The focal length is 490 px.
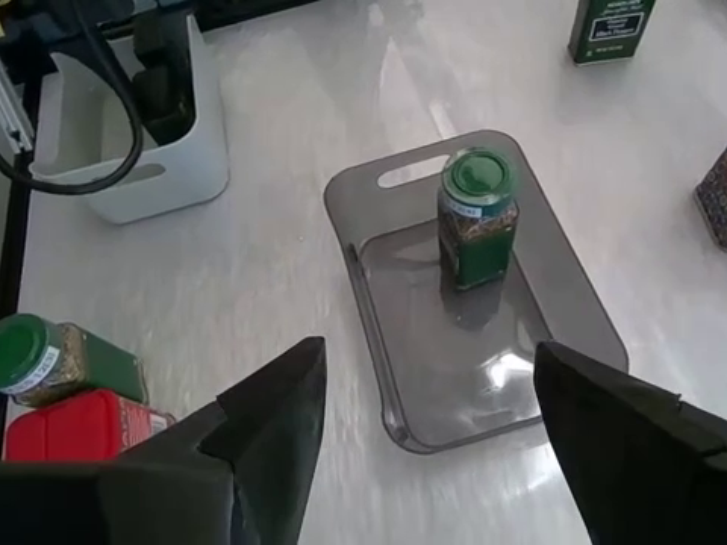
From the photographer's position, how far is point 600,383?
80 millimetres

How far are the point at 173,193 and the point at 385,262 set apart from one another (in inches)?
7.76

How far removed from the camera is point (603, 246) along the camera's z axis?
38.2 cm

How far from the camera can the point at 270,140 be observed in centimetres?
48.9

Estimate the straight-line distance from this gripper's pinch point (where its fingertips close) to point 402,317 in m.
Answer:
0.270

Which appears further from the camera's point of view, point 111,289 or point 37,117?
point 37,117

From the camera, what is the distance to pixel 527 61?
0.491 m

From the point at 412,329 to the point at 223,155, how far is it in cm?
24.0

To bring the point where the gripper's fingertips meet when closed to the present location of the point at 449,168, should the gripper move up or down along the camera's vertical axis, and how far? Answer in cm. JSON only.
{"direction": "up", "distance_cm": 8.2}

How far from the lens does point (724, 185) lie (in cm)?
35.0

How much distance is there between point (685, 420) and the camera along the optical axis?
66 millimetres

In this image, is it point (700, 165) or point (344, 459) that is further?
point (700, 165)

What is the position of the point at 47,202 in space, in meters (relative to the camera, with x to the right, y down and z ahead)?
(-0.310, -0.069, 0.493)

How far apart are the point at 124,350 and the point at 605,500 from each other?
0.400 m

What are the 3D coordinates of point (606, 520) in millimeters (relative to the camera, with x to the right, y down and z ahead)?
(39, 40, 76)

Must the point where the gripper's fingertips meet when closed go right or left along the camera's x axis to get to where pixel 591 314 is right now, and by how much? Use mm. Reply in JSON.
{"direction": "right", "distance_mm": 122}

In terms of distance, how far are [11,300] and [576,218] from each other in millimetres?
492

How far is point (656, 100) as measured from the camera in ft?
1.453

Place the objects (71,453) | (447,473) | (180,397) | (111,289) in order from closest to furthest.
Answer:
1. (71,453)
2. (447,473)
3. (180,397)
4. (111,289)

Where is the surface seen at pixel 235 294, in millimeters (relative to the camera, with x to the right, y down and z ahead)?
(-105, 18, 411)

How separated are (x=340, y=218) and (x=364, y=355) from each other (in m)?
0.103

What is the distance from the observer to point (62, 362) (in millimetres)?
300

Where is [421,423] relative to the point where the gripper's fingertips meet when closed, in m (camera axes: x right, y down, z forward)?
(0.026, 0.085, 0.229)

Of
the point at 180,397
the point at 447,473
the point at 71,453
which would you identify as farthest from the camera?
the point at 180,397

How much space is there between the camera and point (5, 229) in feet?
1.588

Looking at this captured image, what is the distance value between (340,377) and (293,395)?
28.9cm

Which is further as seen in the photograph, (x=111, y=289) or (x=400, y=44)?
(x=400, y=44)
